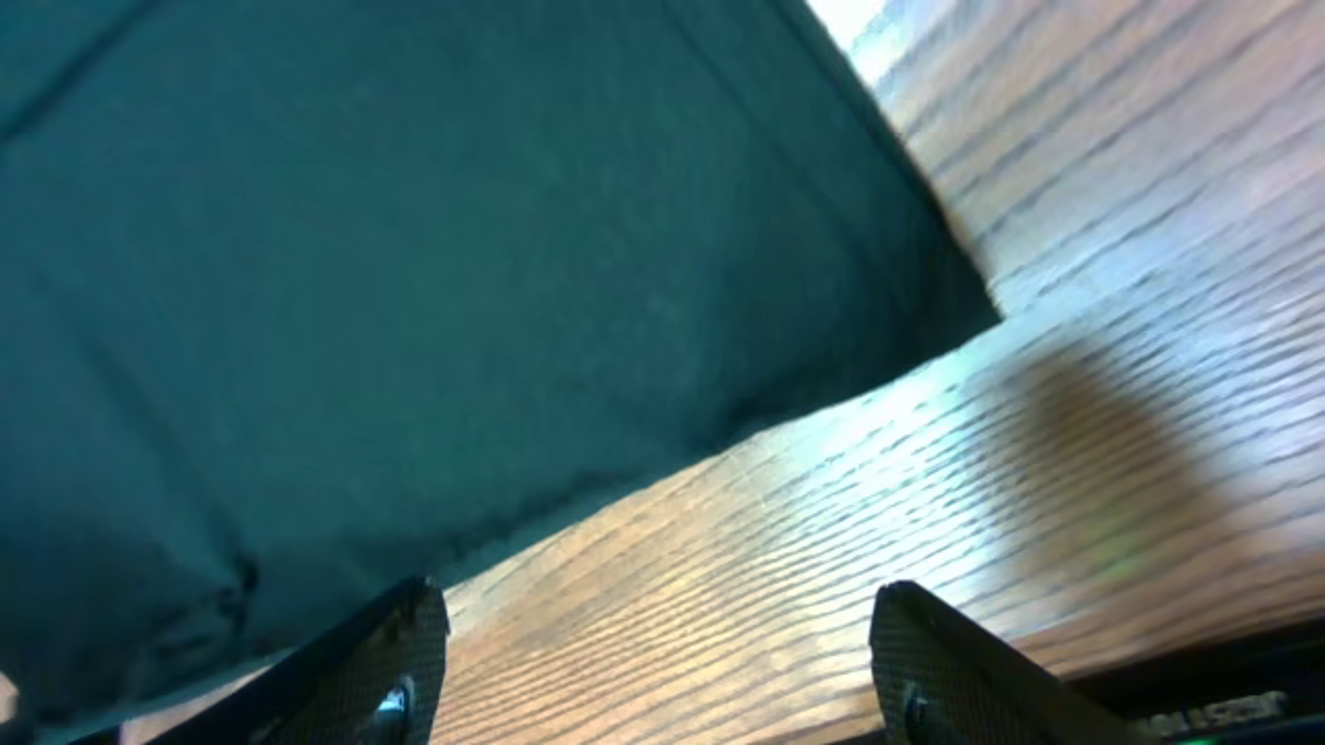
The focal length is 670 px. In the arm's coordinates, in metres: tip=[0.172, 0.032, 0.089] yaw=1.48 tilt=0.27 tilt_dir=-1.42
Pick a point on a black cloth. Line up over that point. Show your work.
Black cloth: at (448, 251)
Where the gripper would land: (753, 336)
Gap right in the image ≈ -0.089 m
Gap up in the image ≈ 0.015 m
Image right, in the arm's axes = (cos(yaw), sin(yaw)) = (cos(1.48), sin(1.48)) = (0.091, 0.996)
Image up, in the arm's axes = (-sin(yaw), cos(yaw)) = (-0.996, 0.091)
Move = gap right * image right + gap up * image up = -0.089 * (0.091, 0.996) + 0.015 * (-0.996, 0.091) = (-0.023, -0.087) m
New position = tip + move = (0.172, 0.032) + (-0.023, -0.087) = (0.149, -0.055) m
Length of the move = sqrt((-0.023)^2 + (-0.087)^2) = 0.090 m
Lined up already (within 0.02 m)? 0.090 >= 0.02, so no
